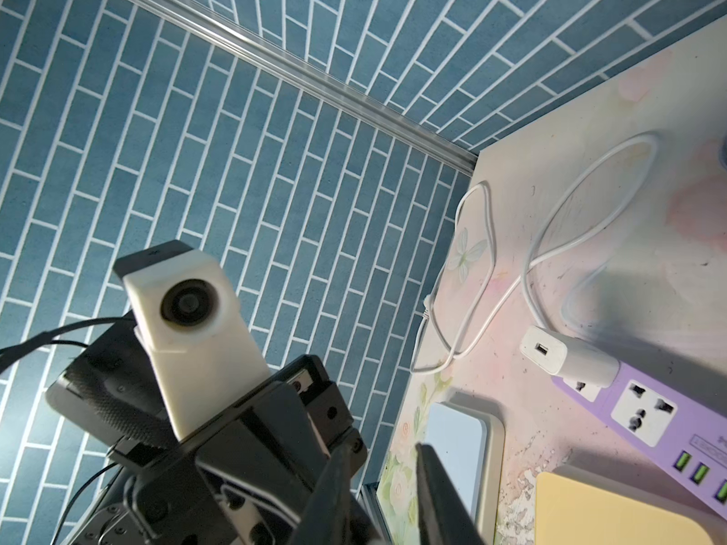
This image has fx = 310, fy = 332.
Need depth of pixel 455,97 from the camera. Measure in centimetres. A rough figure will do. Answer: Approximately 54 cm
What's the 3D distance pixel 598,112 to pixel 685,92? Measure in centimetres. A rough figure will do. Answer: Approximately 10 cm
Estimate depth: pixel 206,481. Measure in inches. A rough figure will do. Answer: Approximately 5 in
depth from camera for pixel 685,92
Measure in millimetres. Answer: Approximately 289 mm
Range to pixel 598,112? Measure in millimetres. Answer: Approximately 382 mm
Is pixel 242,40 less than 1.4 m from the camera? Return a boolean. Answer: True
